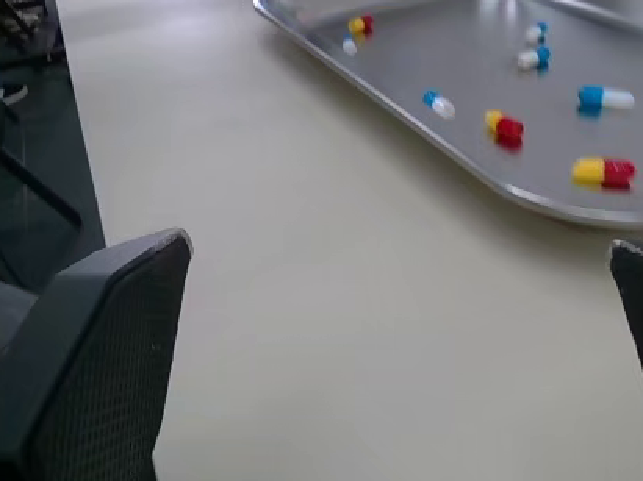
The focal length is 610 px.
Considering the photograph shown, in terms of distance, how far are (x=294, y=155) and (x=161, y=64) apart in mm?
155

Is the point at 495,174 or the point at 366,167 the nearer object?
the point at 495,174

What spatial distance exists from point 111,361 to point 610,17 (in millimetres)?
385

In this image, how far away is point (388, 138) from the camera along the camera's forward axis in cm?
26.0

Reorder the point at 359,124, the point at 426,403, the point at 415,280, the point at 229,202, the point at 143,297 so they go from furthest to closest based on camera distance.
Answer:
the point at 359,124, the point at 229,202, the point at 415,280, the point at 426,403, the point at 143,297

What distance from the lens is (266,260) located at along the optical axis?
0.201 meters

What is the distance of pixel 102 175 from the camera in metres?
0.258

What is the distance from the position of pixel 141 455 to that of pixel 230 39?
1.157ft

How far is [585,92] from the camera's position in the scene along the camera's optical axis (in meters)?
0.261

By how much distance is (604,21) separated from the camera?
36.0cm

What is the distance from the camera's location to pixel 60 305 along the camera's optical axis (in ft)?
0.231

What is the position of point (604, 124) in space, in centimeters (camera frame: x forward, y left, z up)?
(25.4, -12.2, 5.0)

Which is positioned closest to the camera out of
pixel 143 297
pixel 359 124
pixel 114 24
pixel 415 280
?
pixel 143 297

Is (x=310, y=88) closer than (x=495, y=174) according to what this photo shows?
No

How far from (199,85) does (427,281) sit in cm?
20.3

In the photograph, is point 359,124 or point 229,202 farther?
point 359,124

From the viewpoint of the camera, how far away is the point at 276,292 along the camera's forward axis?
0.186 metres

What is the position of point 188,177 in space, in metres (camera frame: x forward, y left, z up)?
(0.251, 0.055, 0.026)

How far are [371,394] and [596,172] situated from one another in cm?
12.0

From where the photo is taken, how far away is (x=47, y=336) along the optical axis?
66mm

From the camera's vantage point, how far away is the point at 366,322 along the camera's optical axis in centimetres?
17.2

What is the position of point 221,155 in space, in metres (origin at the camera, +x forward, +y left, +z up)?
(0.262, 0.043, 0.037)

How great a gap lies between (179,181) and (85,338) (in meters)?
0.190
